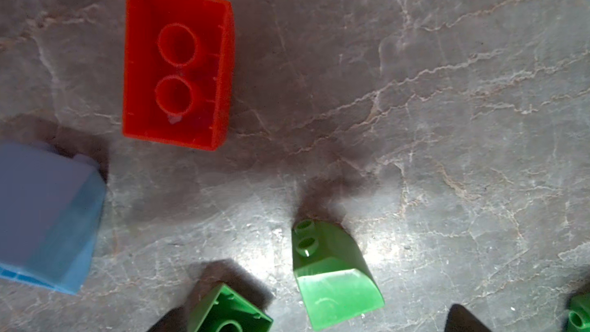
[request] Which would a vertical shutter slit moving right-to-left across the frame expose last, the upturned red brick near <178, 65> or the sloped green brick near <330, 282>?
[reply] the upturned red brick
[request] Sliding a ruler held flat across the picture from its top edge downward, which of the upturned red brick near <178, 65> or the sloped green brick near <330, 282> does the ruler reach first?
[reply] the upturned red brick
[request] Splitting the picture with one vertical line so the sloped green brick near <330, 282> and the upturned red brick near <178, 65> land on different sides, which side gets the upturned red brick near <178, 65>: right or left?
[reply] left
